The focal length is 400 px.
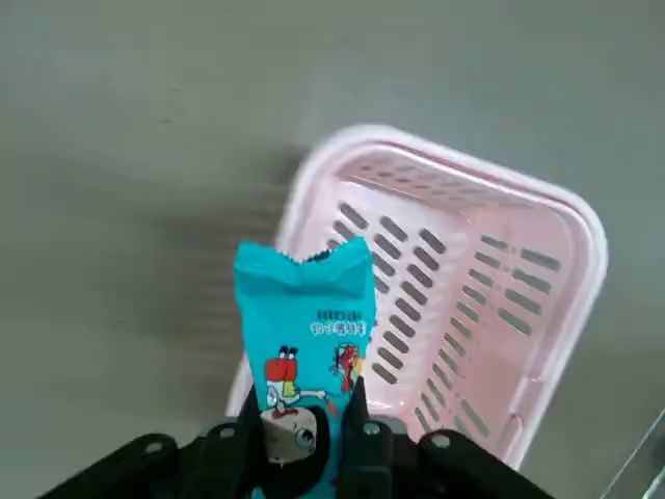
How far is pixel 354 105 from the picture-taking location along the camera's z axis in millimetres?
365

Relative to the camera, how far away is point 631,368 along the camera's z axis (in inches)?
17.33

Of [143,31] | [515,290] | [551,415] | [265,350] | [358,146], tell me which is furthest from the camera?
[551,415]

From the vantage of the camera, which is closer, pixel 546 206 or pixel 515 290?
pixel 546 206

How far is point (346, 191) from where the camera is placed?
37.6 centimetres

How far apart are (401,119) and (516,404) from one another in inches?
10.05

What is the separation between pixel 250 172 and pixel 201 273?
0.108 m

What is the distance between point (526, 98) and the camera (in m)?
0.376

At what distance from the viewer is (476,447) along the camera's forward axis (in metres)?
0.100

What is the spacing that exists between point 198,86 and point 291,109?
0.272ft

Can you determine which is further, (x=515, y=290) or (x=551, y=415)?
(x=551, y=415)

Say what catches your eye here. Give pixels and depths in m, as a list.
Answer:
- small teal snack (307, 317): 0.132 m

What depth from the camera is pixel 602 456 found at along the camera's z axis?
459 mm

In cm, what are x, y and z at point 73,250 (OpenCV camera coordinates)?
(-24.2, -0.1, 37.0)

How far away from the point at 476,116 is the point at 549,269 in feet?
0.555

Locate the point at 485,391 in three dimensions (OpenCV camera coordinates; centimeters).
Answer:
(11.8, 10.9, 31.1)

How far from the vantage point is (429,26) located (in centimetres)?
35.8

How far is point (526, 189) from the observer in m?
0.236
